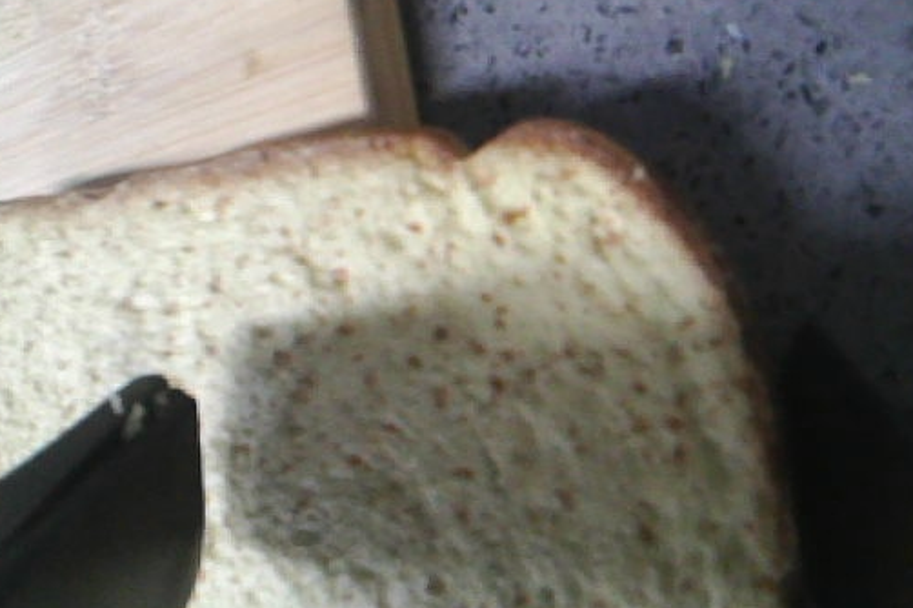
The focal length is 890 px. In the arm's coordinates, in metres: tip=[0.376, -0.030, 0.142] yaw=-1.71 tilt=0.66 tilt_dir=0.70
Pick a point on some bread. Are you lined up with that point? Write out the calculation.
Bread: pixel (433, 394)
Going straight down, the gripper lands at: (484, 434)
Error right in the picture ≈ -0.008 m
Error up in the picture ≈ 0.005 m
Picture right, in the arm's axes = (cos(yaw), sin(yaw)) = (cos(-1.71), sin(-1.71)) = (-0.139, -0.990)
Picture up, in the arm's axes = (-sin(yaw), cos(yaw)) = (0.990, -0.139)
Move = error right · picture right + error up · picture up = -0.008 · (-0.139, -0.990) + 0.005 · (0.990, -0.139) = (0.006, 0.007) m
New position = tip + move = (0.376, -0.030) + (0.006, 0.007) = (0.382, -0.023) m
Length of the move = √(0.006² + 0.007²) = 0.009 m
Lined up (within 0.02 m)? 0.009 < 0.02, so yes
